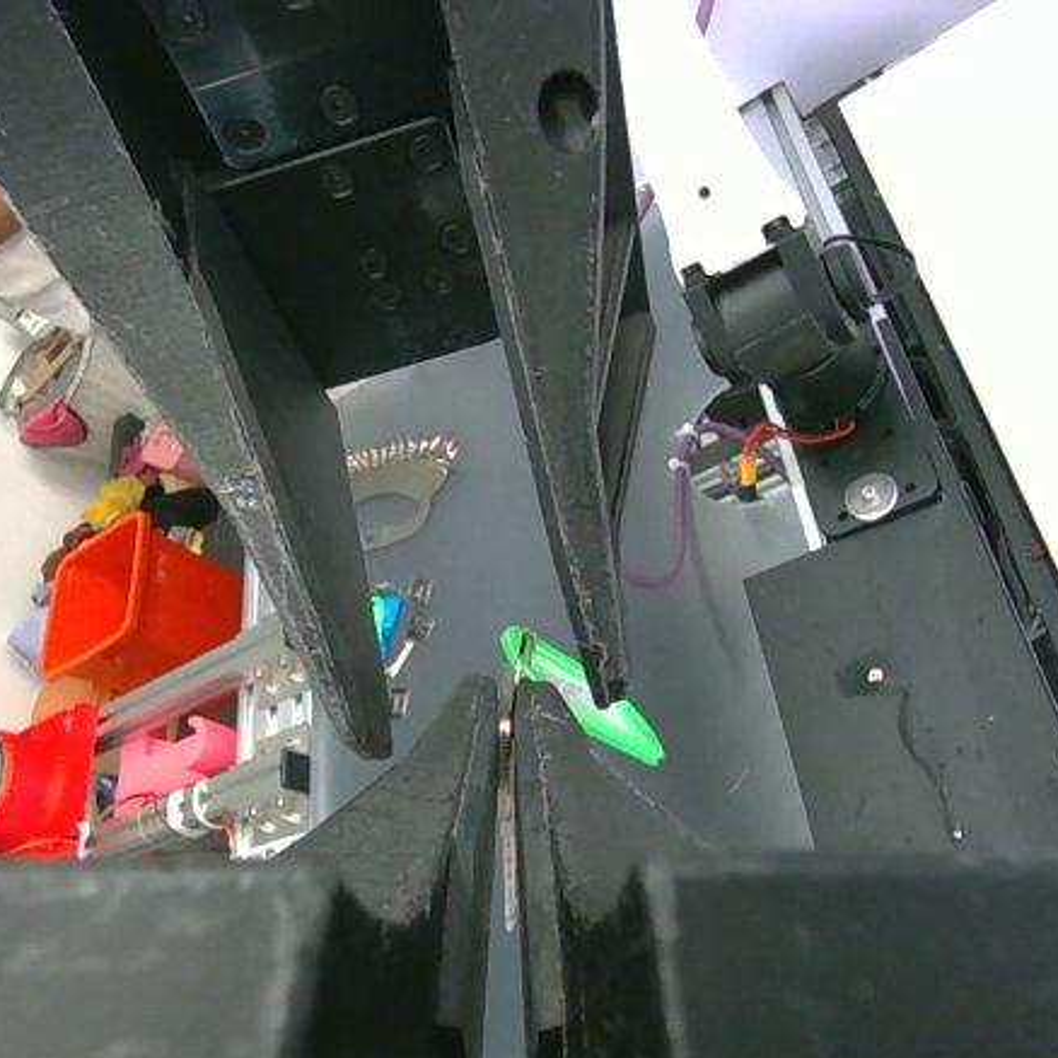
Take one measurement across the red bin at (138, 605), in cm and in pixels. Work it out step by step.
Real size ≈ 37.3 cm
Edges: (43, 650), (209, 561)
Size in pixels = √((209 − 43)² + (650 − 561)²) = 188 px
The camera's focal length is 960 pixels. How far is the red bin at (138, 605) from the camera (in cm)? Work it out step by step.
Distance = focal length × real size / size in pixels = 960 × 37.3 / 188 = 190.5 cm
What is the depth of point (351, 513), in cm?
17.2
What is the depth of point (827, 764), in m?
0.503
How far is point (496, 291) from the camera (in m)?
0.126
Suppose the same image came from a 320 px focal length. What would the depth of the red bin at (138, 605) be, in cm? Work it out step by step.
Distance = focal length × real size / size in pixels = 320 × 37.3 / 188 = 63.5 cm
